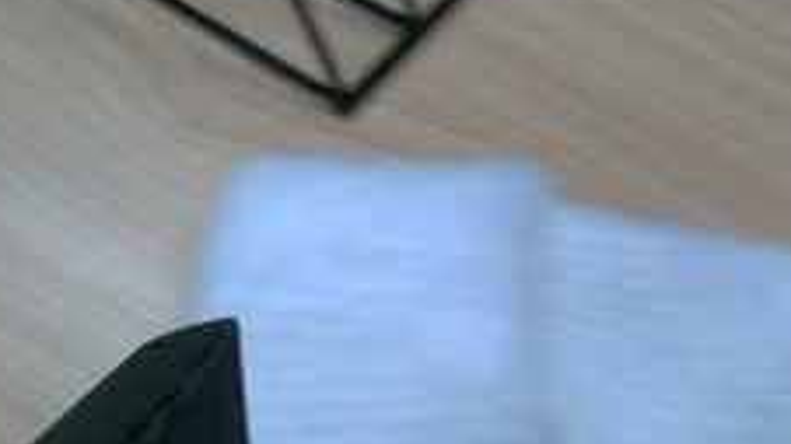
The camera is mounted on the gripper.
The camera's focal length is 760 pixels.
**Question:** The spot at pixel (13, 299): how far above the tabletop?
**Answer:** It's 0 mm up.

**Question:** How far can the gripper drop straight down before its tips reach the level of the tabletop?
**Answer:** The tips are 61 mm up.

